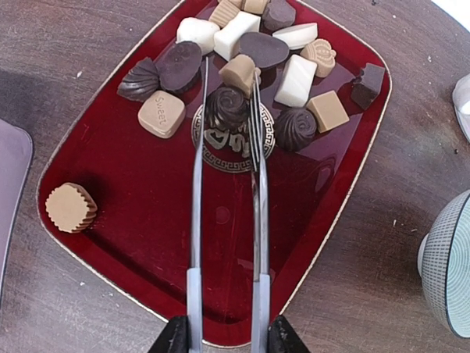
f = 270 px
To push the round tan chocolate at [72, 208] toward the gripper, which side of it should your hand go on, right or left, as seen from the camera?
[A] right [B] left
[B] left
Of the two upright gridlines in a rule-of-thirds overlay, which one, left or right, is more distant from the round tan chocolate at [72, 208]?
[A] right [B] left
[A] right
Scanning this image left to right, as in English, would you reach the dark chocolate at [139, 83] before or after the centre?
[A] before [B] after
[A] before
